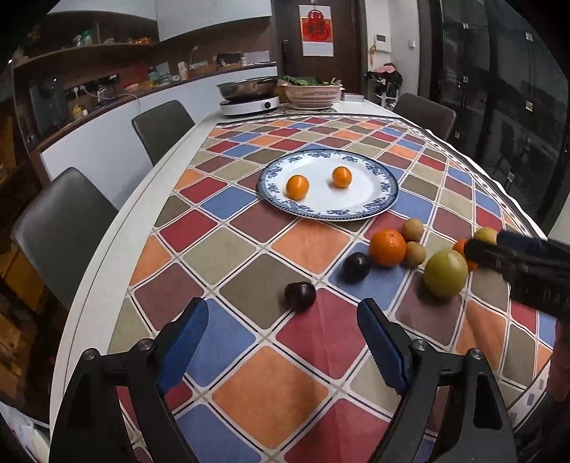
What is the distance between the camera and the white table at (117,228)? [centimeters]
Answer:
Approximately 30.3 centimeters
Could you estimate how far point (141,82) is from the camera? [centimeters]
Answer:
Approximately 129.3 centimeters
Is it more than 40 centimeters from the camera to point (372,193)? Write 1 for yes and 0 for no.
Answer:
0
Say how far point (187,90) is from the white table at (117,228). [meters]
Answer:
Approximately 1.843 meters
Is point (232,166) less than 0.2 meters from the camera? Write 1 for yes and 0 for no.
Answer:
0
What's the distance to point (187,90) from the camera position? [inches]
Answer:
Approximately 57.7 inches
